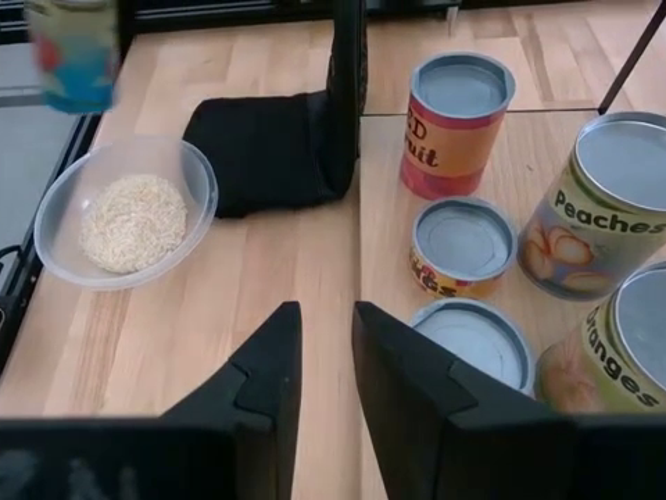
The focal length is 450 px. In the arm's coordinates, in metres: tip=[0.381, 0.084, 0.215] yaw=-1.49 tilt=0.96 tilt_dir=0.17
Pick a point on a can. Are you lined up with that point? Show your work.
Can: at (645, 174)
Spot straight below the gripper: (350, 468)
Error right in the image ≈ 0.159 m
Error up in the image ≈ 0.110 m
Image right, in the arm's axes = (cos(yaw), sin(yaw)) = (cos(-1.49), sin(-1.49)) = (0.081, -0.997)
Image up, in the arm's axes = (-sin(yaw), cos(yaw)) = (0.997, 0.081)
Move = error right × image right + error up × image up = 0.159 × (0.081, -0.997) + 0.110 × (0.997, 0.081) = (0.123, -0.150) m
Goal = tip + move = (0.381, 0.084) + (0.123, -0.150) = (0.504, -0.066) m
Length of the move = √(0.123² + (-0.150)²) = 0.194 m
Lined up (within 0.02 m)? 0.194 ≥ 0.02, so no
